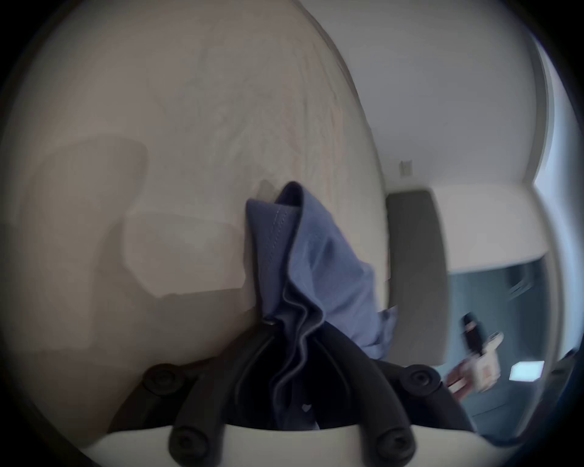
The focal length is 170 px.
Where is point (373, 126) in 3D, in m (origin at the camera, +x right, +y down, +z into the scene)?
(0.629, -0.835, 1.071)

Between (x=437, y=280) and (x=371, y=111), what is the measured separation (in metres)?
1.288

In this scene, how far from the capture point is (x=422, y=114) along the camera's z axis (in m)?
0.820

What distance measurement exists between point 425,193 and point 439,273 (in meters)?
0.748

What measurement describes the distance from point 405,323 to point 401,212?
904mm

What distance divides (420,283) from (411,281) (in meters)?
0.066

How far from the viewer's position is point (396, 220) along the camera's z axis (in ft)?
4.270

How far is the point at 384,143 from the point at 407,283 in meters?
1.107

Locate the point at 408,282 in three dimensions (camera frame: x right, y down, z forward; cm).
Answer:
(82.0, 34.4, 101.0)

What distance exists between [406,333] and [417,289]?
30.6 centimetres

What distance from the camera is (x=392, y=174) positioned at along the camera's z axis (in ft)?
4.630

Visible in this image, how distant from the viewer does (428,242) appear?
1.048 metres

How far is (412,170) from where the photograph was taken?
1286 millimetres

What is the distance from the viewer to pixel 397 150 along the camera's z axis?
117.9 cm

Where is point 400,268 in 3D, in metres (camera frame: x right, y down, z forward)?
(0.799, 0.249, 1.097)

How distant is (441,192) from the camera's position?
113.3 centimetres

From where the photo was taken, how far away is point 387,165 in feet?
4.395

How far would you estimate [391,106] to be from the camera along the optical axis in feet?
2.869
